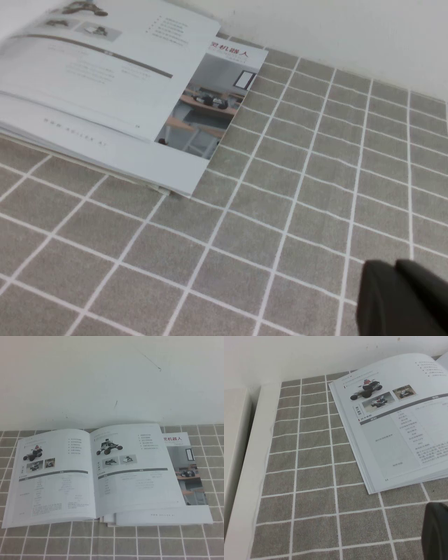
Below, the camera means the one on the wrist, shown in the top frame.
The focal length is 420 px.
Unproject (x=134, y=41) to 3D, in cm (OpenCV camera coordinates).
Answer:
(-9.7, -14.9, 46.5)

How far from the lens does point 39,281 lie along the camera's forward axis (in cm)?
26.0

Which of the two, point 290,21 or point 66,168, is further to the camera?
point 290,21

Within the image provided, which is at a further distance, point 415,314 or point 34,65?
point 34,65

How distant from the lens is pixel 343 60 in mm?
549

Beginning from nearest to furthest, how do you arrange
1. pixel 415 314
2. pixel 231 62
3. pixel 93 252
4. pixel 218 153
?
pixel 415 314 → pixel 93 252 → pixel 218 153 → pixel 231 62

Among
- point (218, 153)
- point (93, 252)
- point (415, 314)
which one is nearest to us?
point (415, 314)

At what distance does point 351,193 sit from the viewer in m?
0.380

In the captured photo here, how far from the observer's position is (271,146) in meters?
0.410

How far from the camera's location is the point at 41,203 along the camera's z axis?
0.998ft

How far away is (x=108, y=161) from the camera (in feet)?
1.092

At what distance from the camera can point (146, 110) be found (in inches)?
15.26

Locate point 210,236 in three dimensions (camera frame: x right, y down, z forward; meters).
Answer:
(-0.009, 0.043, 0.312)

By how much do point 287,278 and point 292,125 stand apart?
19.4 cm

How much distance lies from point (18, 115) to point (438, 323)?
33.9 centimetres

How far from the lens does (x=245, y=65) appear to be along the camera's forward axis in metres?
0.500

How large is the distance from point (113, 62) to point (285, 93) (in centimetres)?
19.2

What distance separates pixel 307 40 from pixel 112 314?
1.398 feet

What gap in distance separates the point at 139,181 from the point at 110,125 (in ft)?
0.203

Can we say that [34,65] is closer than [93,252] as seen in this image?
No

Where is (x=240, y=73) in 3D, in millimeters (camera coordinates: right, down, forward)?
(20, -119, 486)

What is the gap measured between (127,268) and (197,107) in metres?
0.190

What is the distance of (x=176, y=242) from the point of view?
0.991ft
